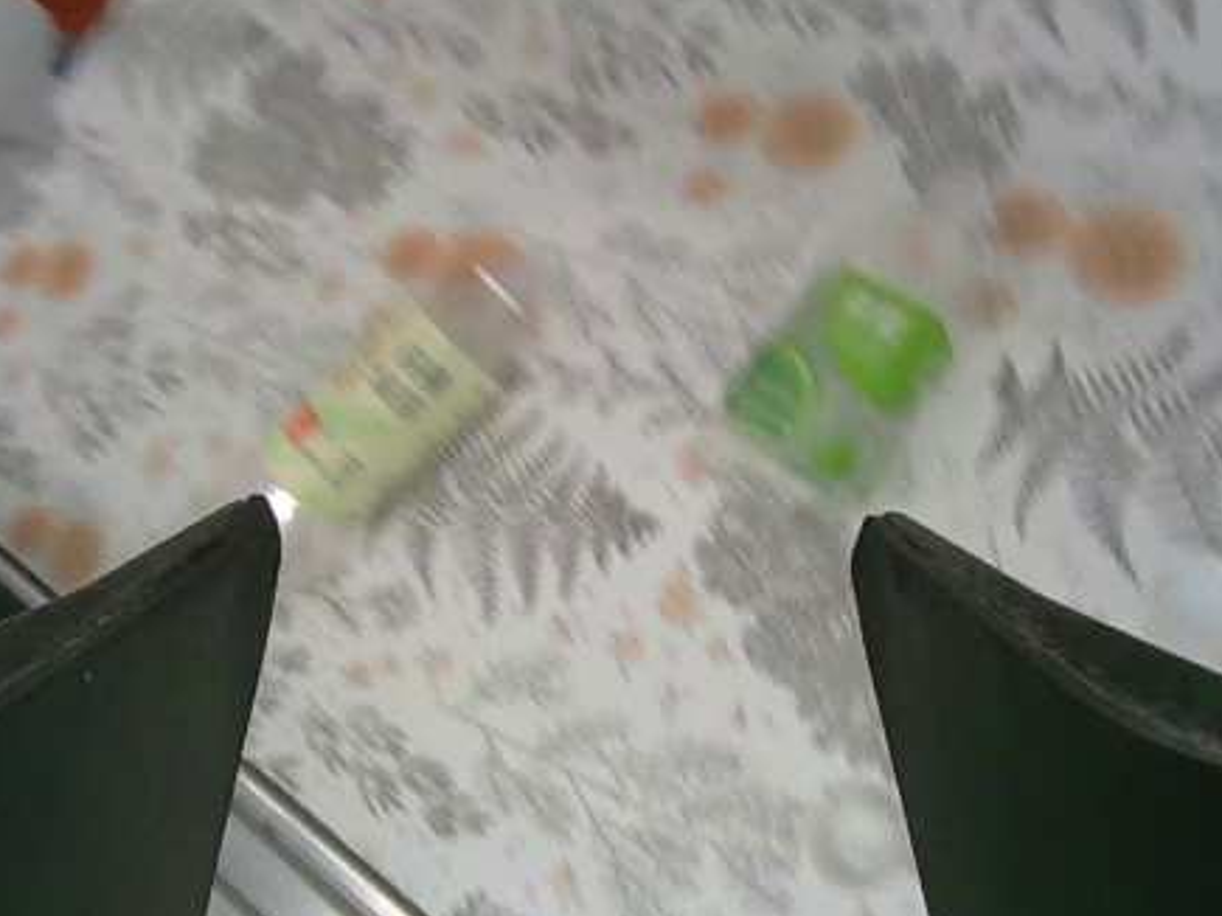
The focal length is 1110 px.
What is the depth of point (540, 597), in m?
0.483
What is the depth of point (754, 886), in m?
0.414
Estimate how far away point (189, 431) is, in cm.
59.0
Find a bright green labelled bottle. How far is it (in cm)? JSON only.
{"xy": [838, 372], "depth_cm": 40.6}
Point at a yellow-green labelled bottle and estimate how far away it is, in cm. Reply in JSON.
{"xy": [377, 422], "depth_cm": 48.3}
